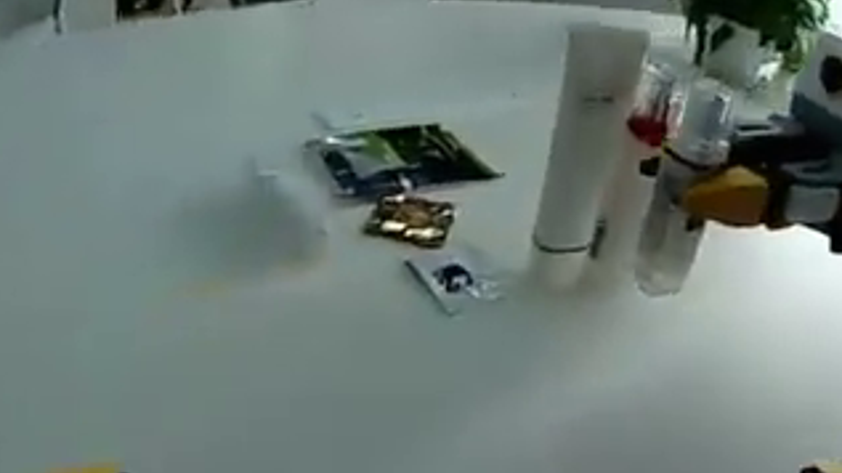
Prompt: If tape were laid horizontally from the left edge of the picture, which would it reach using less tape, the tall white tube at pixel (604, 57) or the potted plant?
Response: the tall white tube

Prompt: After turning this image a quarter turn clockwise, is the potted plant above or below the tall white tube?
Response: below

